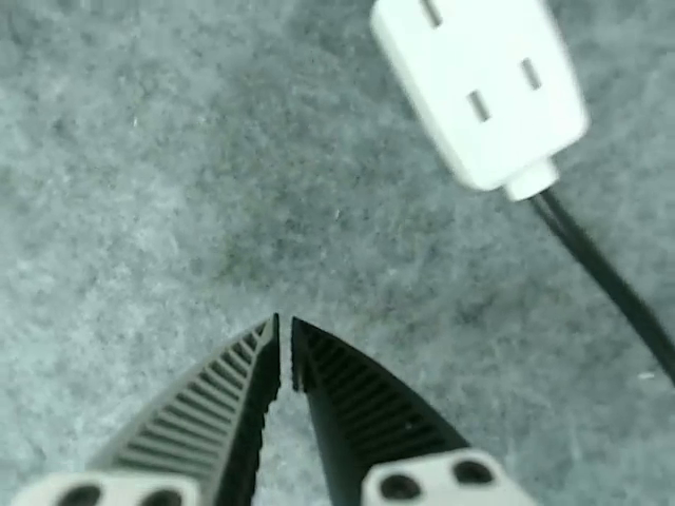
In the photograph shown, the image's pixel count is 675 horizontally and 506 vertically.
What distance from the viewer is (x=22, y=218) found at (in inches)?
5.38

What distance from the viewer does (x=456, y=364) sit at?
0.14 meters

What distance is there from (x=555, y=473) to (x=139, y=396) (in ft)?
0.42

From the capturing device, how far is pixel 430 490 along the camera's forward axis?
7.1cm

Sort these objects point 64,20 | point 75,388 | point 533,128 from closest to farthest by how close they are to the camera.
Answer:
point 533,128
point 64,20
point 75,388

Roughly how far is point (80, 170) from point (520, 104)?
0.12 metres

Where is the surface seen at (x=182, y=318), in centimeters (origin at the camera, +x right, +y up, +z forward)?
(-4.5, -1.9, 14.0)

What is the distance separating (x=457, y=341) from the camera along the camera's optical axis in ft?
0.45

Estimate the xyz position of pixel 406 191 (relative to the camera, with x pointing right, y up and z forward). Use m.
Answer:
(0.019, 0.017, 0.129)

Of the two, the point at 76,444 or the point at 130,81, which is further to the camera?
the point at 76,444

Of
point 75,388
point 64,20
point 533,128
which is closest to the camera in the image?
point 533,128

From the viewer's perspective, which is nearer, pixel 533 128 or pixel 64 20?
pixel 533 128

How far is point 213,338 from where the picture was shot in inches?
5.53

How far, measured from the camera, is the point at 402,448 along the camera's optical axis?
0.08 metres

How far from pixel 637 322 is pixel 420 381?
6.2cm

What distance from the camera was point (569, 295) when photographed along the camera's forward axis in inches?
5.20

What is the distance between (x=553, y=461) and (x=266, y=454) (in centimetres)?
8.6

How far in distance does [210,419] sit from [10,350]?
94 mm

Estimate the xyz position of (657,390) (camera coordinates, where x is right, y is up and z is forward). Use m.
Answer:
(0.091, -0.039, 0.136)

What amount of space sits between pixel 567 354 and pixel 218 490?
10.4cm

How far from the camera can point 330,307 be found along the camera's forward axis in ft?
0.45

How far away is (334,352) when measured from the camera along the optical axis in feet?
0.37
